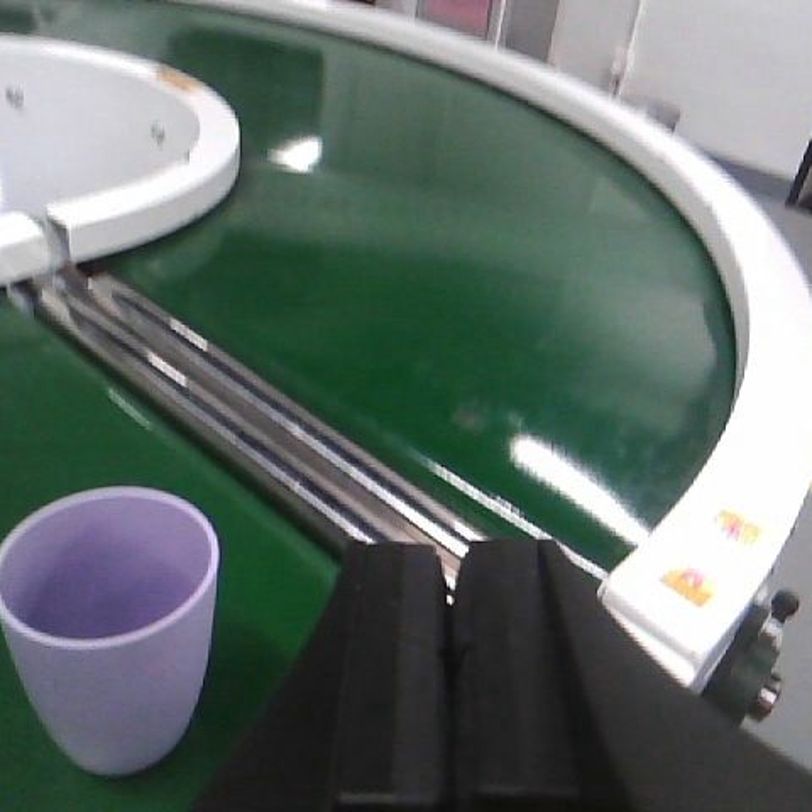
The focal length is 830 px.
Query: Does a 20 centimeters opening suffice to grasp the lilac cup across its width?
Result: yes
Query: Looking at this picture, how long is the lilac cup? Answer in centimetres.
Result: 11.4
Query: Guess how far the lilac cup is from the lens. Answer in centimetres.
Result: 35.7
